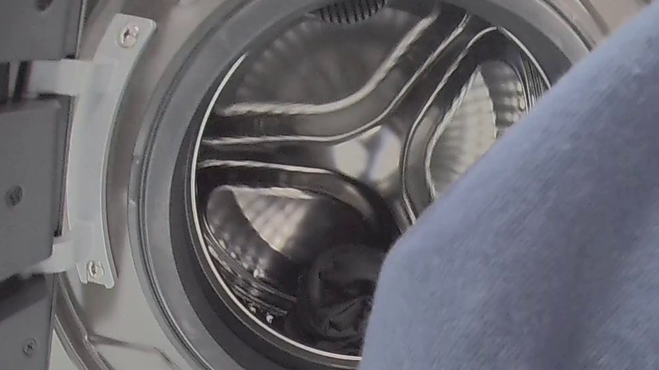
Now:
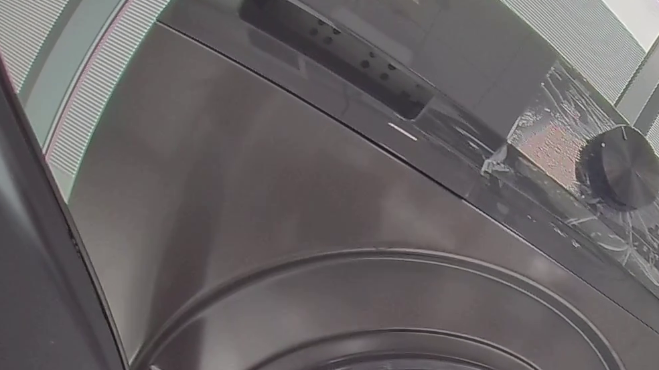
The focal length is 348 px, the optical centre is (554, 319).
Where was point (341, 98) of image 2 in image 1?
out of view
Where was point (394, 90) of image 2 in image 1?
out of view
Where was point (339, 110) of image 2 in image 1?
out of view
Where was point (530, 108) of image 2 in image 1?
out of view
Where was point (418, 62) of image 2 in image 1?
out of view
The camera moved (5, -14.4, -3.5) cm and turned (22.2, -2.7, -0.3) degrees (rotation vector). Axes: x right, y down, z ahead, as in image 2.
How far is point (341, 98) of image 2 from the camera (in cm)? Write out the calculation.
In image 1: out of view, so can't triangulate
Estimated depth ≈ 14.0 cm
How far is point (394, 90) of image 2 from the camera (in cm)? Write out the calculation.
In image 1: out of view, so can't triangulate
Estimated depth ≈ 15.0 cm
